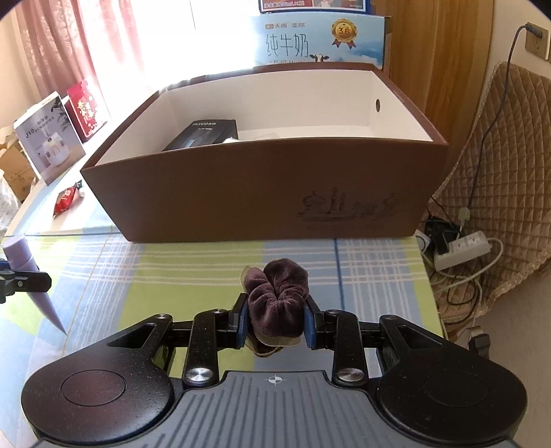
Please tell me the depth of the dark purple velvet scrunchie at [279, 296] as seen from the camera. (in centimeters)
13.0 cm.
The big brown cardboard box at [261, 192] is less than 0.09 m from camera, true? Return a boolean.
False
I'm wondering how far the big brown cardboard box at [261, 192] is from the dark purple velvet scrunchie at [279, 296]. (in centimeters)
11.1 cm.
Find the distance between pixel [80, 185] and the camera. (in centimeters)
38.5 cm.
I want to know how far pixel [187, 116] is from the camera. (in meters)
0.396 m.
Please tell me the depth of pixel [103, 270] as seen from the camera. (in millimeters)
270 mm.
